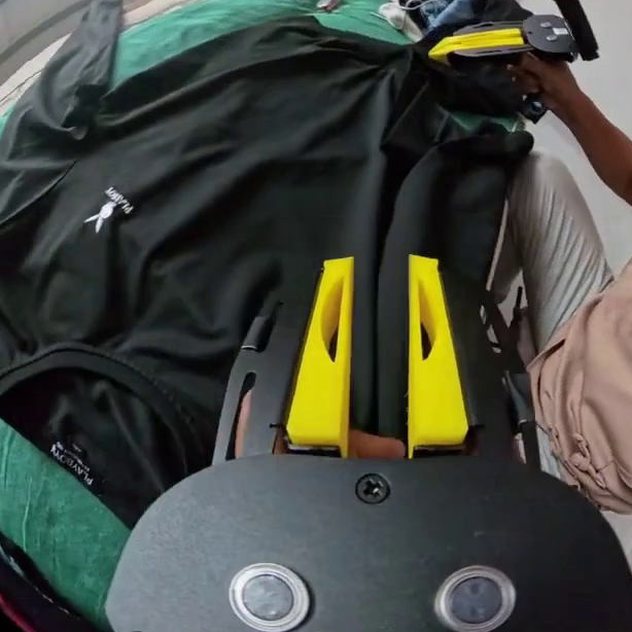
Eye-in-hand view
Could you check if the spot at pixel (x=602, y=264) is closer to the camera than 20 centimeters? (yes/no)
No.

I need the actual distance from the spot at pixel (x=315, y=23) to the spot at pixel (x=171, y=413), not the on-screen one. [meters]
0.695 meters.

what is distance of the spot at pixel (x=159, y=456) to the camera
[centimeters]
22.2 centimeters.

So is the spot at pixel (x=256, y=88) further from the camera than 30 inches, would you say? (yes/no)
No.

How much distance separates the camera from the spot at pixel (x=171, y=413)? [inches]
9.1 inches.

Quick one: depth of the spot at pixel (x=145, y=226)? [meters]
0.268 meters.

